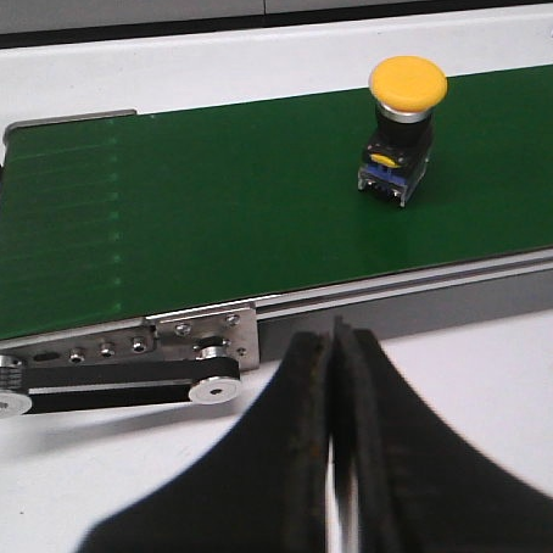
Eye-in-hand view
Question: Please tell me the depth of the green conveyor belt located at <143, 214> as seen from the camera. No need to be exact.
Answer: Roughly 13 in.

Question: Please tell me the depth of the yellow button located at <408, 83> as seen from the camera. No need to be exact.
Answer: Roughly 11 in.

Question: Let me know whether the yellow button located at <408, 83> exceeds 3 in in width.
Answer: No.

